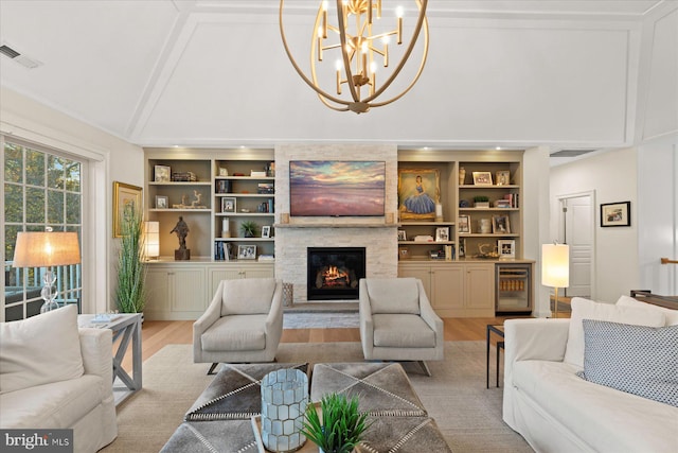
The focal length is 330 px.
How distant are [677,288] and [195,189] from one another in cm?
754

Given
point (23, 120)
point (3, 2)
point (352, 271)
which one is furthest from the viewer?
point (352, 271)

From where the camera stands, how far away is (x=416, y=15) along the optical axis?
143 inches

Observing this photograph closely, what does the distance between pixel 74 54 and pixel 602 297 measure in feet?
25.6

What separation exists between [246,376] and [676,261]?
5.98 meters

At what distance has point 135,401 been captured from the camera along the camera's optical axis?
2.60m

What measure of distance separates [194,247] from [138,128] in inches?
78.8

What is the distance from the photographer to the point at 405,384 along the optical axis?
1954 mm

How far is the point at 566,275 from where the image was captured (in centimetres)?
277

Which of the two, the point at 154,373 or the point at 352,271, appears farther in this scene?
the point at 352,271

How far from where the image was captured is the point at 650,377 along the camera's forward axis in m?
1.72

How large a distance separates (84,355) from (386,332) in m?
2.21

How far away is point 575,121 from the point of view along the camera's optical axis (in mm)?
4680

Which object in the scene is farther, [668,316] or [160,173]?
[160,173]

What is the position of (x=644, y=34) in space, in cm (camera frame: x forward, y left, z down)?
(390, -362, -227)

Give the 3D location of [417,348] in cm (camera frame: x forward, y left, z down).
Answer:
(295, -71, 109)

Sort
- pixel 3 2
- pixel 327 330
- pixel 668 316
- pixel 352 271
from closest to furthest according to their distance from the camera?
1. pixel 668 316
2. pixel 3 2
3. pixel 327 330
4. pixel 352 271

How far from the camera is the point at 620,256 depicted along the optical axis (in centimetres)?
516

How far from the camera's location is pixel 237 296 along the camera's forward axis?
3500 mm

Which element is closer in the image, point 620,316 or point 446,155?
point 620,316

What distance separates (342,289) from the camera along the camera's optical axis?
17.0 feet

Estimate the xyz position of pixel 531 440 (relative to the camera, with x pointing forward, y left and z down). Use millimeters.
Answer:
(2045, -1195, 1330)

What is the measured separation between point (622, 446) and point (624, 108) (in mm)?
4912
